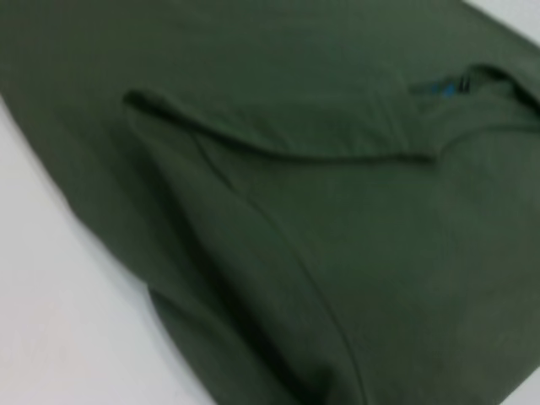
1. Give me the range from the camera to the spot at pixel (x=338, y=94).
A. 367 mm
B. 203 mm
A
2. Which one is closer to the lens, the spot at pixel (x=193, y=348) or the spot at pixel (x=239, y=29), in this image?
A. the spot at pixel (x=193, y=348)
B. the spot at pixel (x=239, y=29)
A
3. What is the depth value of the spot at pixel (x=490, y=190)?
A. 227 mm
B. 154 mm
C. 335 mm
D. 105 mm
C
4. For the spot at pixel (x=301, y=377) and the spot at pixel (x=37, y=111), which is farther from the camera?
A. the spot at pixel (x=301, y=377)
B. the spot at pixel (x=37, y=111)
B
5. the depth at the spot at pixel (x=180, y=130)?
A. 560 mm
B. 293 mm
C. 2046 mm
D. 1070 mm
B
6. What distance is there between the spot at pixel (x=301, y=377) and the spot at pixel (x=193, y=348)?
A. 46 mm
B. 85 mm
A
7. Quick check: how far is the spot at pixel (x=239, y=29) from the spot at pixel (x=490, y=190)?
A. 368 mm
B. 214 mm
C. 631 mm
B
